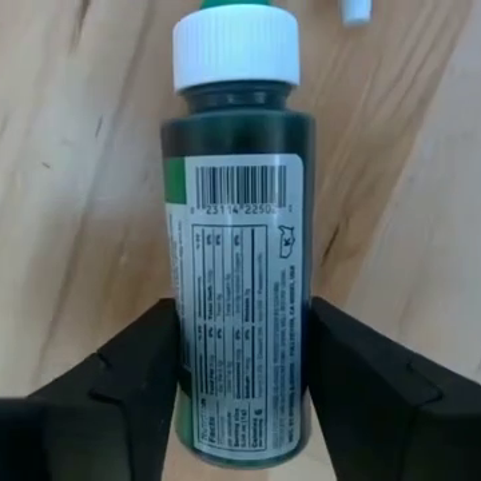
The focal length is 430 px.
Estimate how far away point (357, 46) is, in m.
0.109
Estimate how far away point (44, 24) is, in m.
0.110
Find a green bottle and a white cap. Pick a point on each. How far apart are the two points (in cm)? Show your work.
Green bottle: pixel (238, 147), depth ≈ 8.1 cm
White cap: pixel (235, 40), depth ≈ 8.0 cm
Offset across the image ≈ 2.0 cm
Depth offset = 8.1 − 8.0 = 0.1 cm
Distance = √(offset across the image² + depth offset²) = √(2.0² + 0.1²) = 2.0 cm
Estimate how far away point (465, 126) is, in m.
0.112
